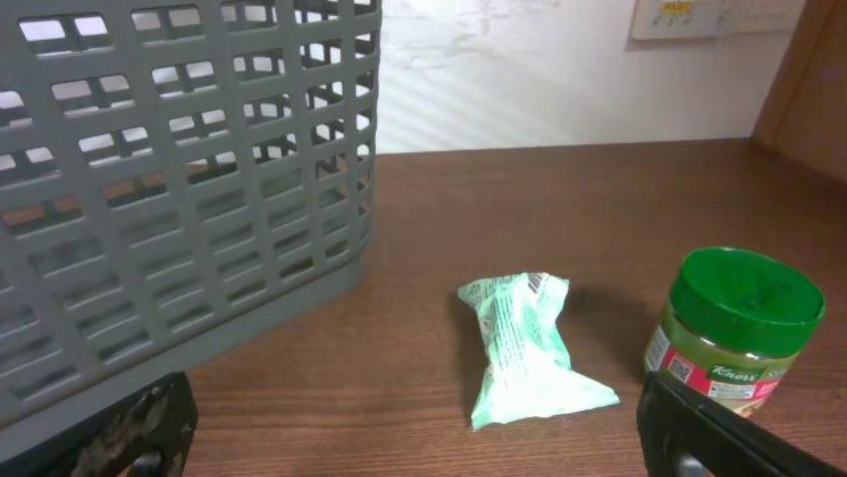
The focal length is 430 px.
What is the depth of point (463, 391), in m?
0.277
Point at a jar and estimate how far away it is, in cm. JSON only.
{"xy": [735, 330], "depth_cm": 21.7}
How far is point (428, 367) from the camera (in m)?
0.294
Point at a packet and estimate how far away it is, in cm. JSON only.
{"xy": [531, 347], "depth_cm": 25.6}
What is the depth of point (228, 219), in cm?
23.7
